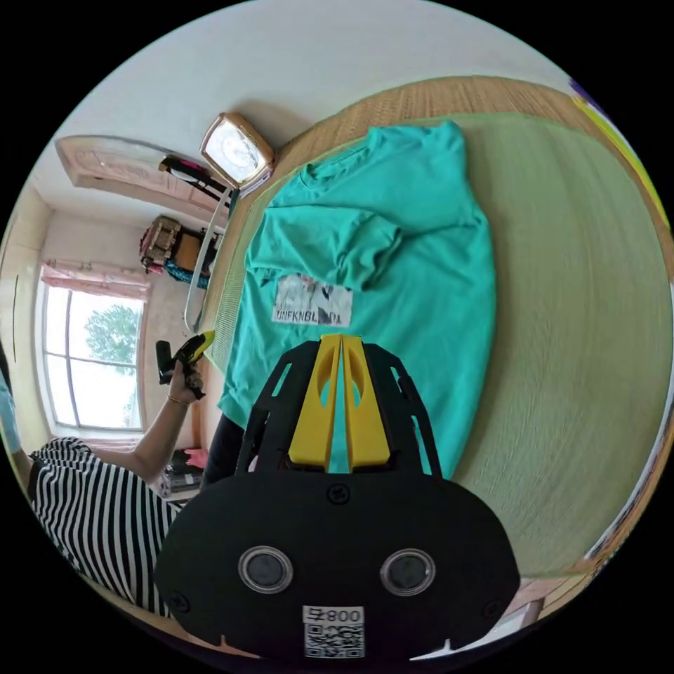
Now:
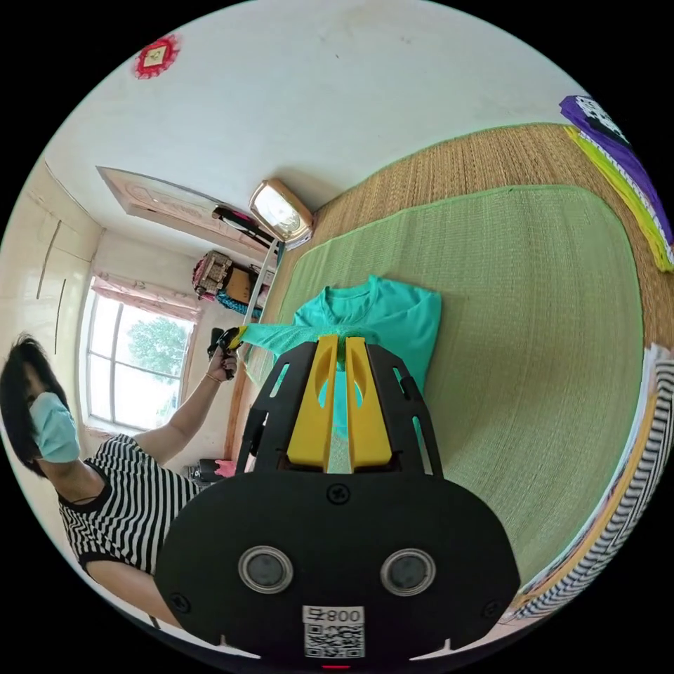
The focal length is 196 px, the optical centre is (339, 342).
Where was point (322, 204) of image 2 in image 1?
[287, 141]
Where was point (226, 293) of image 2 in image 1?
[175, 263]
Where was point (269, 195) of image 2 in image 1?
[225, 132]
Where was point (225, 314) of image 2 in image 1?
[176, 289]
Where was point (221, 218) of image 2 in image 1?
[169, 170]
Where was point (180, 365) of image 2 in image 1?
[136, 352]
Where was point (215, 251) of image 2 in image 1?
[163, 216]
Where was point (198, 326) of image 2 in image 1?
[148, 305]
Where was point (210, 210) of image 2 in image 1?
[158, 163]
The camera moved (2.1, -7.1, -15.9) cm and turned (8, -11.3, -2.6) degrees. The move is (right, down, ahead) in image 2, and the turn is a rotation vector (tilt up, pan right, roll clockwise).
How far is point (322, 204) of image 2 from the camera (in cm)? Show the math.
In image 1: (287, 141)
Lens distortion: too large to triangulate
Depth ≈ 86.0 cm
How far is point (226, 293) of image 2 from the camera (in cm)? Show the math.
In image 1: (175, 263)
Lens distortion: too large to triangulate
Depth ≈ 215.3 cm
